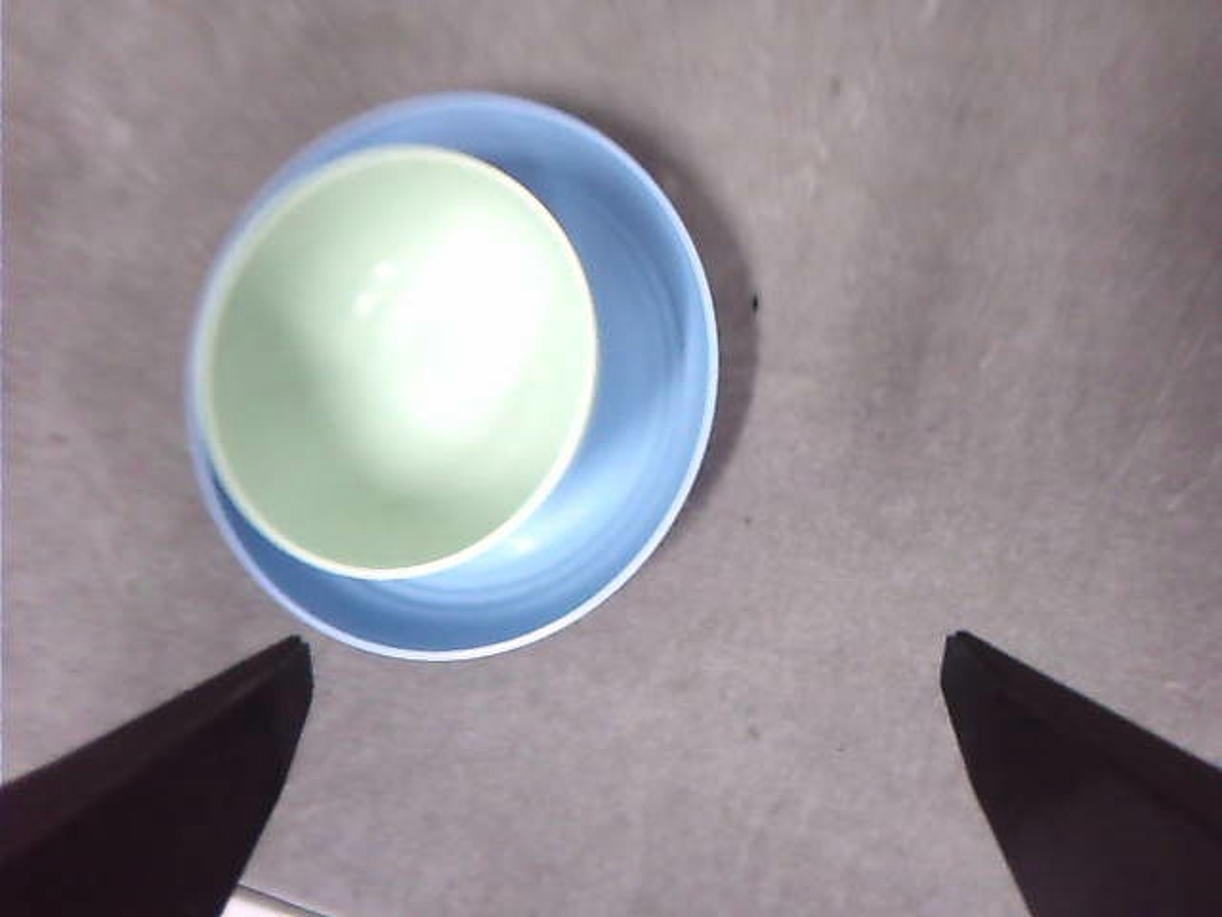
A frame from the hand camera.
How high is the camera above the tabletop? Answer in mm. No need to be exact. 302 mm.
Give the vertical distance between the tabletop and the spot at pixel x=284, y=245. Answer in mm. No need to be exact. 49 mm.
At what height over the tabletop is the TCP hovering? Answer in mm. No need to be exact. 180 mm.
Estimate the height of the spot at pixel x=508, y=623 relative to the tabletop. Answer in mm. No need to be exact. 19 mm.
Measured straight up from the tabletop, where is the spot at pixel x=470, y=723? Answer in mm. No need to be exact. 0 mm.
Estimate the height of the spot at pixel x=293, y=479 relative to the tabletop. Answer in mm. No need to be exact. 43 mm.
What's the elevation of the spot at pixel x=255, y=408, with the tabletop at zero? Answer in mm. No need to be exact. 44 mm.
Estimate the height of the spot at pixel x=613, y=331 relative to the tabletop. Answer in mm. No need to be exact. 0 mm.
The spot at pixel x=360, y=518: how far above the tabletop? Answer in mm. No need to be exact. 37 mm.
